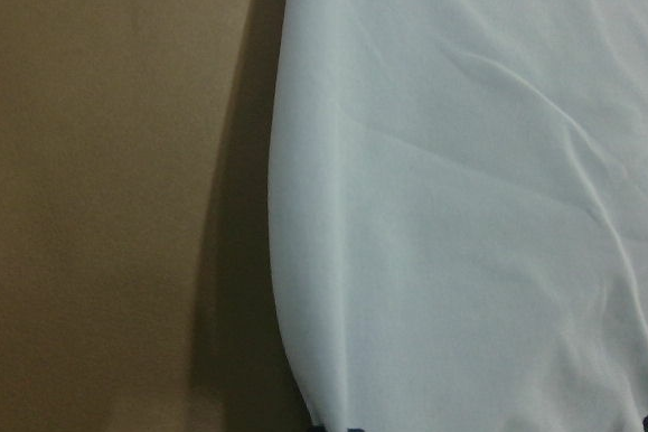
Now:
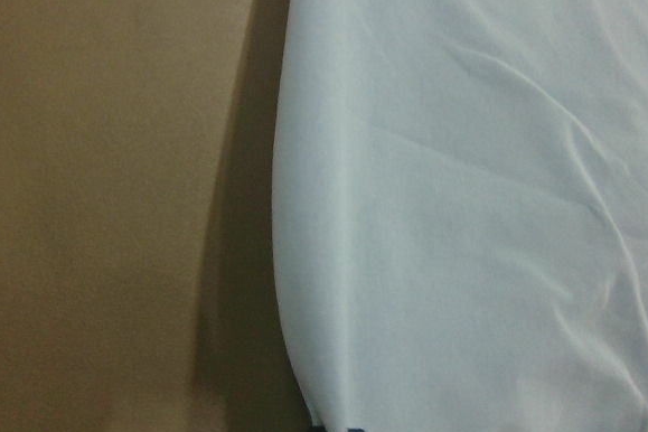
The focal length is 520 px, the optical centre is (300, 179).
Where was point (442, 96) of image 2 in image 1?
[440, 100]
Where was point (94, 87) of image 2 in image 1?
[92, 92]
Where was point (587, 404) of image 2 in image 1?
[584, 407]
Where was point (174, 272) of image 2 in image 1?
[171, 276]
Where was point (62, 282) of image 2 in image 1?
[59, 286]
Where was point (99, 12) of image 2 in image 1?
[97, 17]
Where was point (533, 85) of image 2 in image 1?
[531, 88]
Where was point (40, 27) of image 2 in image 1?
[39, 32]
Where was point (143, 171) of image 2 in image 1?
[141, 175]
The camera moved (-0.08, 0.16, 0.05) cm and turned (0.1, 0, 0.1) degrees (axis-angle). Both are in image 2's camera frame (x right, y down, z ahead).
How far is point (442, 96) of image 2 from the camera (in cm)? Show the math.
Same point in image 1: (440, 100)
Lens distortion: small
Without the rotation = (440, 100) rotated by (-0.1, 0, -0.1) degrees = (440, 101)
Parallax in y = 101 − 96 = 5 px, too small to triangulate
Estimated depth ≈ 23.4 cm
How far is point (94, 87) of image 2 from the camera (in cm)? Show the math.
Same point in image 1: (92, 92)
Lens distortion: small
Without the rotation = (92, 92) rotated by (-0.1, 0, -0.1) degrees = (92, 93)
Parallax in y = 93 − 87 = 6 px, too small to triangulate
Estimated depth ≈ 15.3 cm
